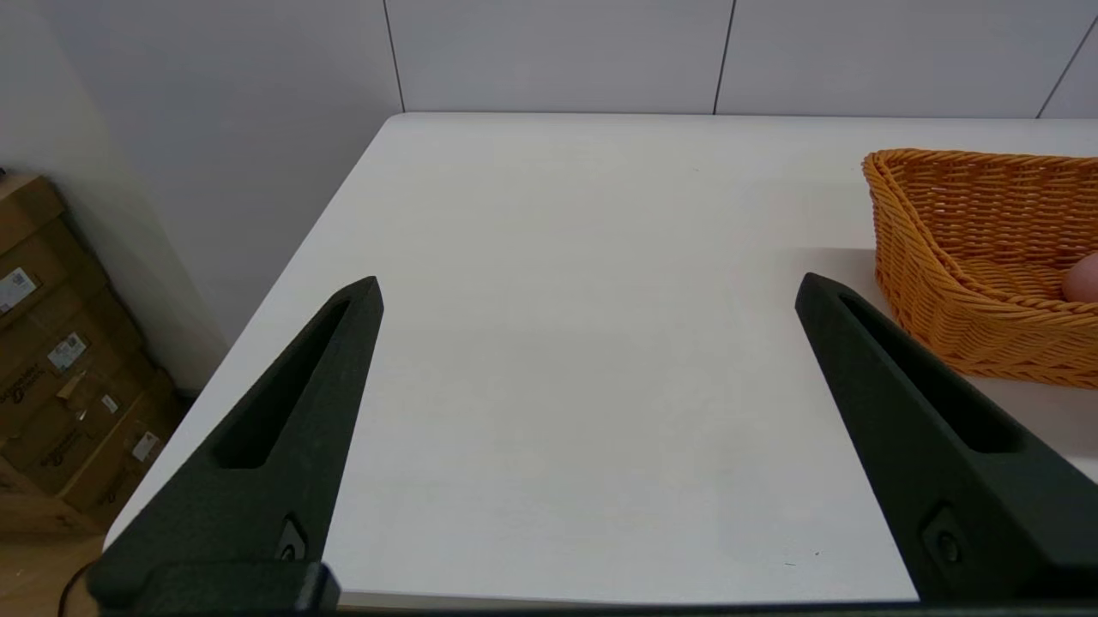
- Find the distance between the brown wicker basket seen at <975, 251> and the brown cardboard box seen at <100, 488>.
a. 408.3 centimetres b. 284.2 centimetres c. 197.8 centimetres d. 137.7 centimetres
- d. 137.7 centimetres
